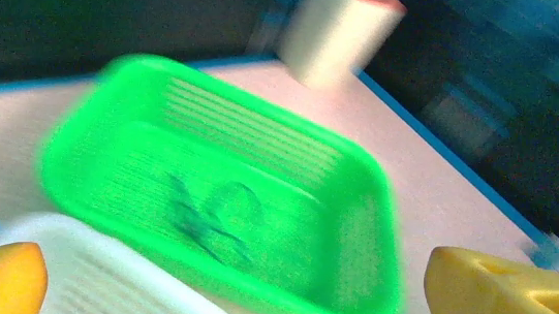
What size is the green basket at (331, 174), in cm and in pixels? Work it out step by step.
Actual size ≈ 37.3 cm
Edge pixels: (67, 117), (399, 270)
Size in pixels = √((399 − 67)² + (270 − 117)²) = 366 px
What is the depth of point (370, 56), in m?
0.941
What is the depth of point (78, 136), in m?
0.407
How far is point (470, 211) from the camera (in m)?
0.693
